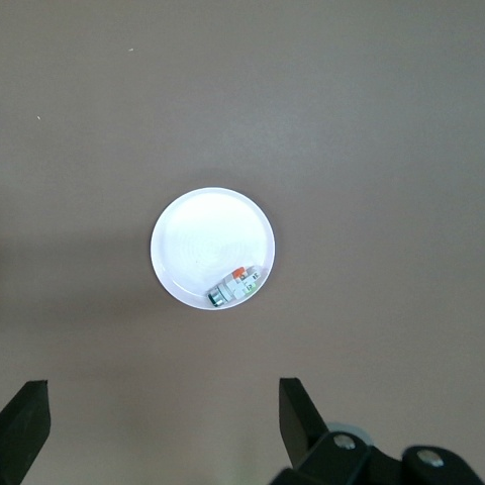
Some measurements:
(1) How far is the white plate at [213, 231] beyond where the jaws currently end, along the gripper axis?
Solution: 17.1 in.
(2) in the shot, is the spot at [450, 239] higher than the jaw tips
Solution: Yes.
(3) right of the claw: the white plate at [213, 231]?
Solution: Yes.
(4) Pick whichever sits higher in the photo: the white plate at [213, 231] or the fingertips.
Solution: The white plate at [213, 231].
